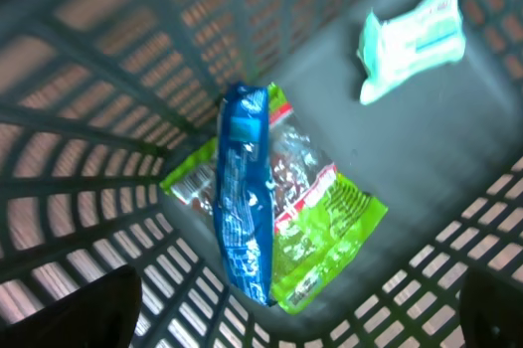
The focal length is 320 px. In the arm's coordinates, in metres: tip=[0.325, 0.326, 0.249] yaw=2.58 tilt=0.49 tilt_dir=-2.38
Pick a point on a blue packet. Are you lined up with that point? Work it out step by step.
Blue packet: pixel (242, 208)
Going straight down, the gripper lands at: (266, 214)
Error right in the picture ≈ -0.020 m
Error up in the picture ≈ 0.005 m
Picture right, in the arm's axes = (cos(yaw), sin(yaw)) = (cos(2.58), sin(2.58)) = (-0.846, 0.533)
Picture up, in the arm's axes = (-sin(yaw), cos(yaw)) = (-0.533, -0.846)
Move = error right · picture right + error up · picture up = -0.020 · (-0.846, 0.533) + 0.005 · (-0.533, -0.846) = (0.014, -0.015) m
New position = tip + move = (0.325, 0.326) + (0.014, -0.015) = (0.339, 0.311) m
Length of the move = √(0.014² + (-0.015)²) = 0.021 m
Lined up (within 0.02 m)? 0.021 ≥ 0.02, so no
